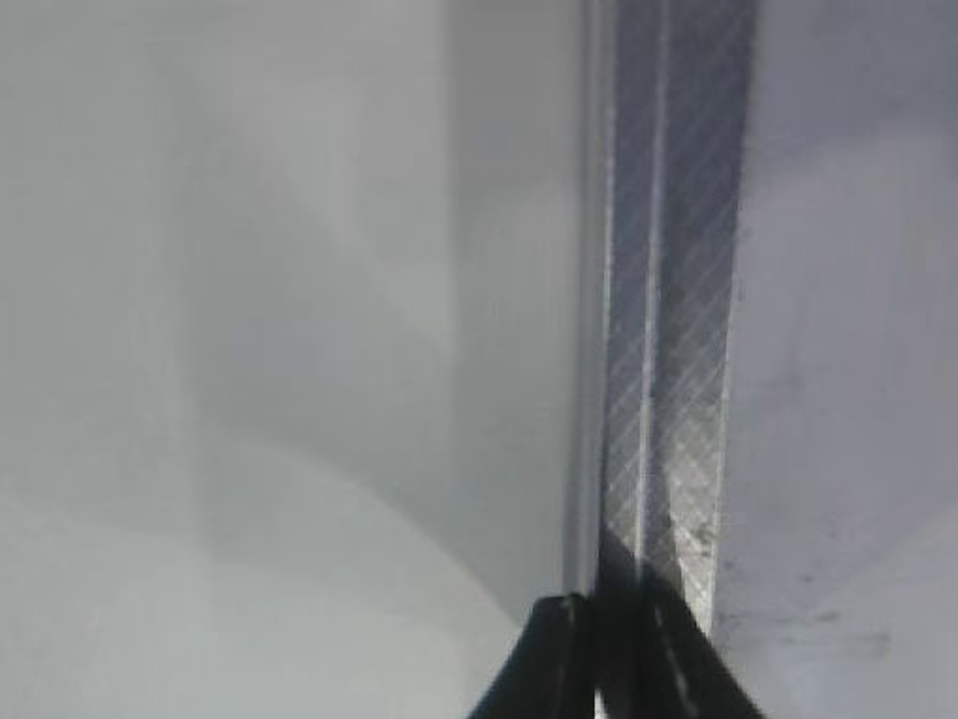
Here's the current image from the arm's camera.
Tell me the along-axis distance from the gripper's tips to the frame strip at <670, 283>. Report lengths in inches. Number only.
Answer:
0.3
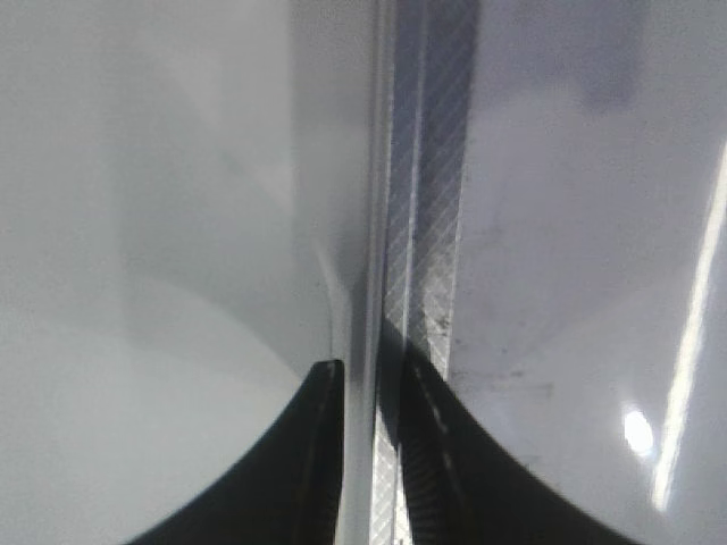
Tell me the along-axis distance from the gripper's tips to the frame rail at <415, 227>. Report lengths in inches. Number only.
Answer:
0.3
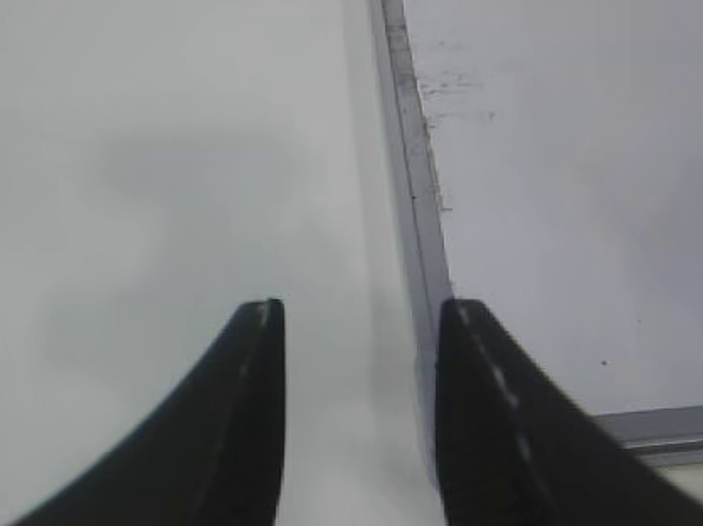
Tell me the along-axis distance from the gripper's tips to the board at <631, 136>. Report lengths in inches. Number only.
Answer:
10.2
